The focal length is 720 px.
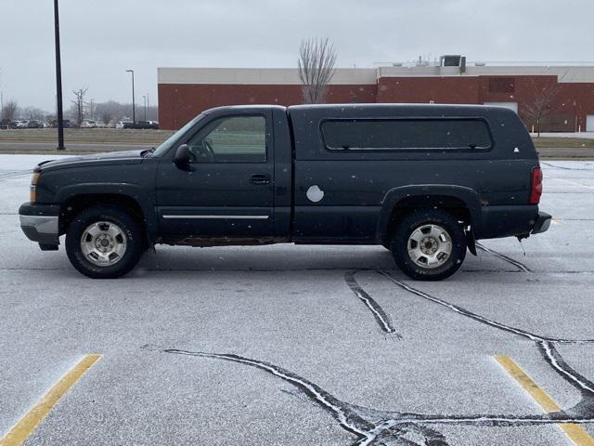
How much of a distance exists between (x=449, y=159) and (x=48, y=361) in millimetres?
4642

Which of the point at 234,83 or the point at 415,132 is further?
the point at 234,83

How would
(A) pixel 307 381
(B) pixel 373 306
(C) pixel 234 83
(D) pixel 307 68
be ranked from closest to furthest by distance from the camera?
1. (A) pixel 307 381
2. (B) pixel 373 306
3. (D) pixel 307 68
4. (C) pixel 234 83

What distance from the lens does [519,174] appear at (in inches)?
306

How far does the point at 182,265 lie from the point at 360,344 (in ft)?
12.3

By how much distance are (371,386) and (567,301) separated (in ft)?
10.6

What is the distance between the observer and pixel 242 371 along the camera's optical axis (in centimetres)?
494

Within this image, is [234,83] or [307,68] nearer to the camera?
[307,68]

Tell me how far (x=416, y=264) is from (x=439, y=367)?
2.92m

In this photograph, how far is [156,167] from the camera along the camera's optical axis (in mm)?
7801

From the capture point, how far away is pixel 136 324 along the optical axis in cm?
612

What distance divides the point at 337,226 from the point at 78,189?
9.20ft

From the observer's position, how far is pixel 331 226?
25.7 feet

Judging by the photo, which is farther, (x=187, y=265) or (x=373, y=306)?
(x=187, y=265)

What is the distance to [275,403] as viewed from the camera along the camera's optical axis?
4355 mm

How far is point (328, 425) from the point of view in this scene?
4.05 meters

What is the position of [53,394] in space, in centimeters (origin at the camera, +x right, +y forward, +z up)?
(-151, 450, -106)

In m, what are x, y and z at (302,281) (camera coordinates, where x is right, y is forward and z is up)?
(0.06, 7.94, -0.64)

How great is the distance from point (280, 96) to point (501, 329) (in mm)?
60284

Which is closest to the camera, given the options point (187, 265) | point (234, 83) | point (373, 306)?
point (373, 306)

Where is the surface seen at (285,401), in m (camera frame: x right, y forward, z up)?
(-0.07, 4.39, -1.08)

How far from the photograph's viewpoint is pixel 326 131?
788 centimetres

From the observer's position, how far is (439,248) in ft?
26.0
